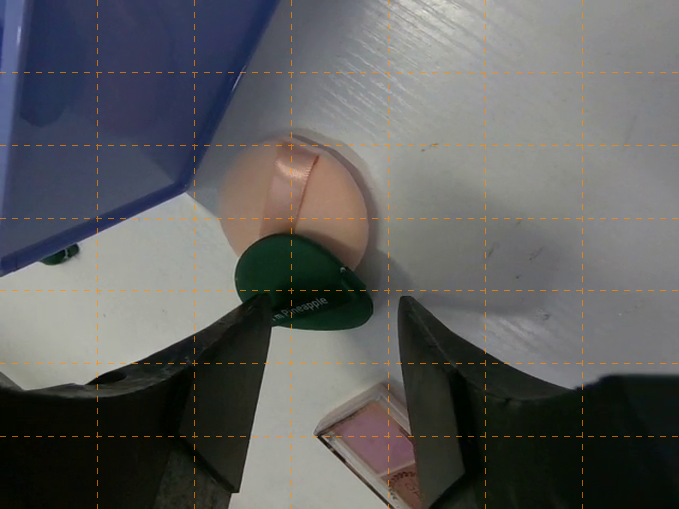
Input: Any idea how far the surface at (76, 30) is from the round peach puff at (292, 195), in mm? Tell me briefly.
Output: Looks like 73 mm.
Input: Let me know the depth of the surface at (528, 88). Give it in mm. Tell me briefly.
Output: About 110 mm from the camera.
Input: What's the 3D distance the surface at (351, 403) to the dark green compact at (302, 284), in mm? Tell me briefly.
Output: Around 75 mm.
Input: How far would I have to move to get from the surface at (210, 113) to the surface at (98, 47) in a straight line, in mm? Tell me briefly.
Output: Roughly 60 mm in a straight line.
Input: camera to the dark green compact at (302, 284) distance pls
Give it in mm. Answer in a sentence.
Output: Its depth is about 141 mm.
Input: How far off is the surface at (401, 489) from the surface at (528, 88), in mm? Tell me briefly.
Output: Approximately 173 mm.
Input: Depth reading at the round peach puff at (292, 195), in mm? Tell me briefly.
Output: Roughly 140 mm.
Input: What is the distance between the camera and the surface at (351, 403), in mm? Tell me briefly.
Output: 186 mm.
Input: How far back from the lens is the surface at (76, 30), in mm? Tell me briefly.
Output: Somewhere near 79 mm.
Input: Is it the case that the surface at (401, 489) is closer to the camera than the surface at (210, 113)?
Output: No.
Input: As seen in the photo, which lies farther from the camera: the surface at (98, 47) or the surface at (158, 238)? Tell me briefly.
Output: Looks like the surface at (158, 238).
